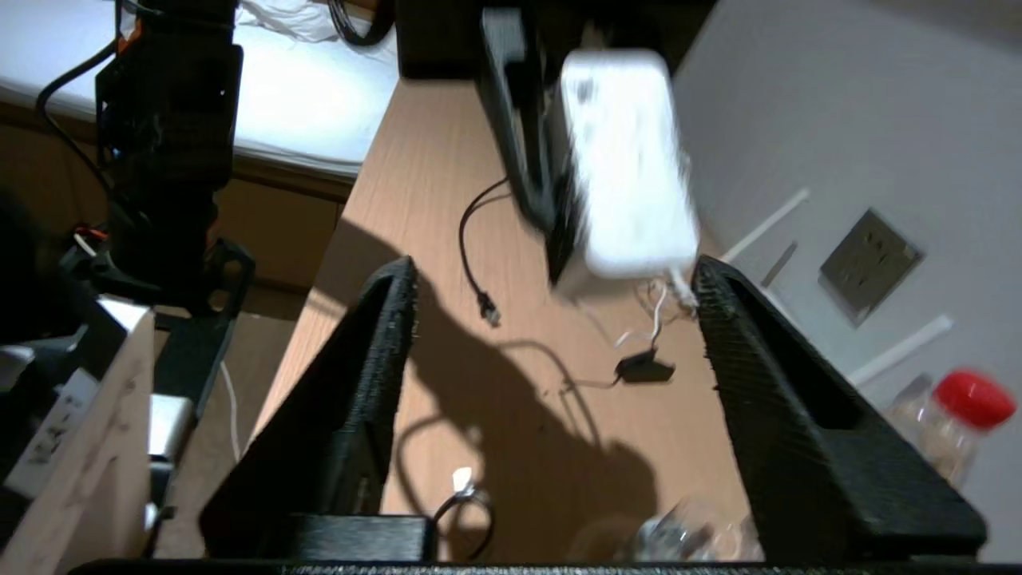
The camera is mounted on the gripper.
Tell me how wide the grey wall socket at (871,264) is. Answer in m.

I'd estimate 0.104 meters.

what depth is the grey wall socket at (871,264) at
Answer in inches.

The camera is 23.7 inches from the grey wall socket at (871,264).

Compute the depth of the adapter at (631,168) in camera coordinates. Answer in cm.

Looks like 12.5 centimeters.

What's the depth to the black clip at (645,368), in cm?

Depth: 55.5 centimeters.

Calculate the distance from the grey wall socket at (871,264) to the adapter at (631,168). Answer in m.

Roughly 0.621 meters.

